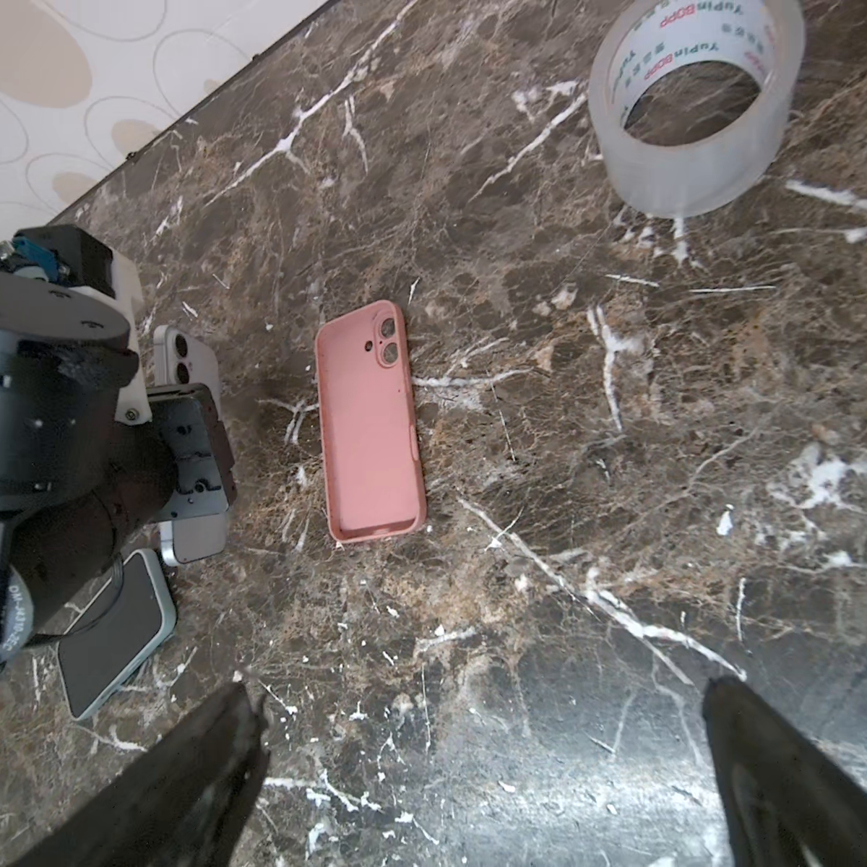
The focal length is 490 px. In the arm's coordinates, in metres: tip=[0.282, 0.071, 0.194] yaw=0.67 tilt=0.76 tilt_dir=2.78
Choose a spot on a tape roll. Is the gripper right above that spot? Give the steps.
Tape roll: at (689, 177)
Going straight down, the gripper lands at: (625, 584)
Gap right in the image ≈ 0.045 m
Gap up in the image ≈ 0.189 m
Image right, in the arm's axes = (cos(yaw), sin(yaw)) = (cos(0.67), sin(0.67)) = (0.784, 0.621)
Image up, in the arm's axes = (-sin(yaw), cos(yaw)) = (-0.621, 0.784)
Move = gap right × image right + gap up × image up = 0.045 × (0.784, 0.621) + 0.189 × (-0.621, 0.784) = (-0.082, 0.176) m
New position = tip + move = (0.282, 0.071) + (-0.082, 0.176) = (0.200, 0.247) m
Distance to move = √((-0.082)² + 0.176²) = 0.194 m
Lined up (within 0.02 m)? 0.194 ≥ 0.02, so no
